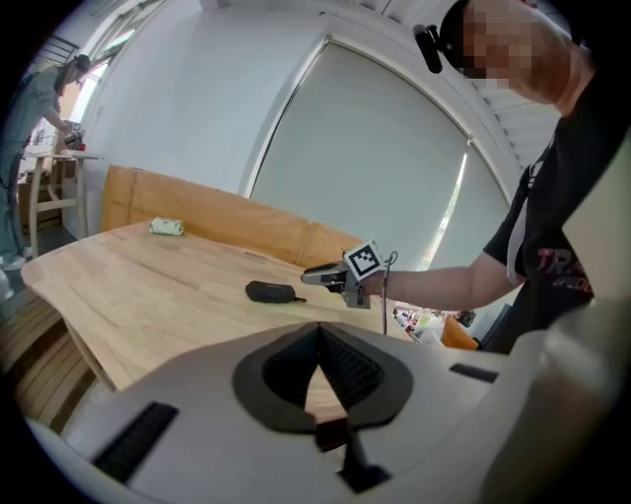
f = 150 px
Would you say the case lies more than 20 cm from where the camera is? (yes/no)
yes

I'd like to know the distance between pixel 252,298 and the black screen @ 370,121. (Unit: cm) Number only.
no black screen in this image

